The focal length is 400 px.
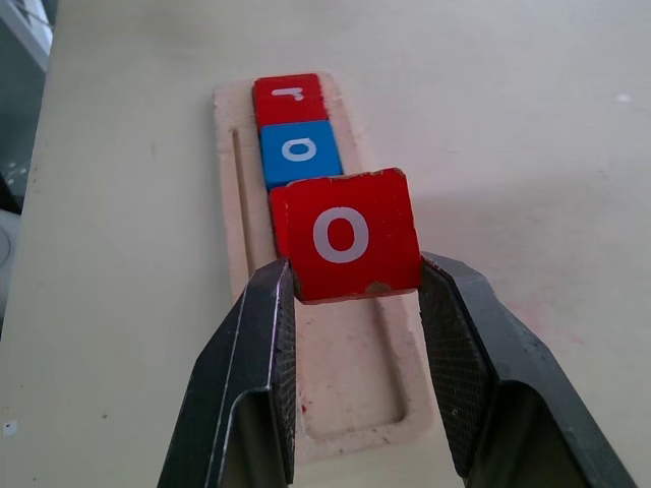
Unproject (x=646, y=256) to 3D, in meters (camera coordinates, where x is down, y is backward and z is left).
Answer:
(0.005, -0.153, -0.126)

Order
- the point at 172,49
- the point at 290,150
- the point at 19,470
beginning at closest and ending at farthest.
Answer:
1. the point at 19,470
2. the point at 290,150
3. the point at 172,49

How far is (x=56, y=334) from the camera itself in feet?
0.48

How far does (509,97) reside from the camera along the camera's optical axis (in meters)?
0.19

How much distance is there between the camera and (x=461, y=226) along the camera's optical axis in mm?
163

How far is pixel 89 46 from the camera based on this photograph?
0.713 ft

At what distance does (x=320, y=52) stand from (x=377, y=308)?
143 millimetres

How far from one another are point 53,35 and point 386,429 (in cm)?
26.4

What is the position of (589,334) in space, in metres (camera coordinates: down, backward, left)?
(0.032, -0.141, -0.095)

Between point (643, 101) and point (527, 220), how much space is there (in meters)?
0.09

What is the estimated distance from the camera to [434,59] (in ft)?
0.68

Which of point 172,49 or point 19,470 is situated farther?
point 172,49

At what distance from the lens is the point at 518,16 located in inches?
8.61

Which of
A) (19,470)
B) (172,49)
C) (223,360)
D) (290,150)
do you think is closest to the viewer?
(223,360)

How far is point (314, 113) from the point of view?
7.07 inches

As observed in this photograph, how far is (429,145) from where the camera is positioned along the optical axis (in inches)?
7.19

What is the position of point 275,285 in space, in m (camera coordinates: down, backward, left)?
(0.009, -0.083, 0.009)

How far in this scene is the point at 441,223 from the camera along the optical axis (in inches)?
6.45

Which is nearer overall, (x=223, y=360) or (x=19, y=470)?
(x=223, y=360)

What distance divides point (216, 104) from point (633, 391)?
7.91 inches

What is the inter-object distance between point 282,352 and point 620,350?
131 mm

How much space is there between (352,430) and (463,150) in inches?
5.01

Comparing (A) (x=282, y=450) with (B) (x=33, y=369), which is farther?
(B) (x=33, y=369)
